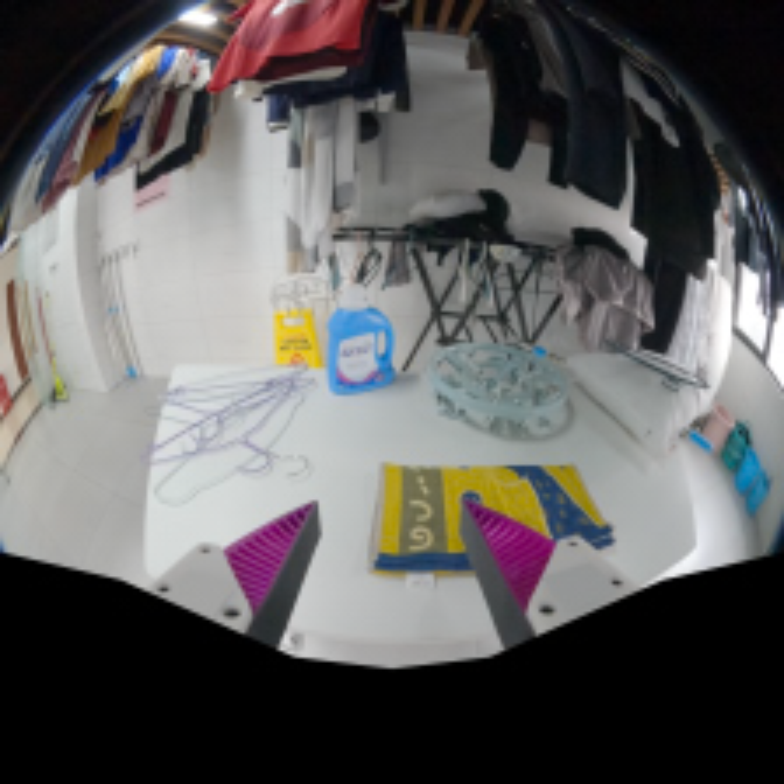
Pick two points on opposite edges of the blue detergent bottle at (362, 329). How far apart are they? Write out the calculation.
Real span ~ 21.9 cm
Edges: (362, 288), (362, 390)
Apparent span = 390 - 288 = 102 px
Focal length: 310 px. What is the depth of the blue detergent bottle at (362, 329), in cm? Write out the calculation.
Distance from the camera = focal length * real span / apparent span = 310 * 21.9 / 102 = 66.6 cm
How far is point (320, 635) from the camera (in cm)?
24.4
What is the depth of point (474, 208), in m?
1.17
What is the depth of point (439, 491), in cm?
43.1
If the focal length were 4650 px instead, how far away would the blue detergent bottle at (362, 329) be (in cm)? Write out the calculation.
Distance from the camera = focal length * real span / apparent span = 4650 * 21.9 / 102 = 998.4 cm
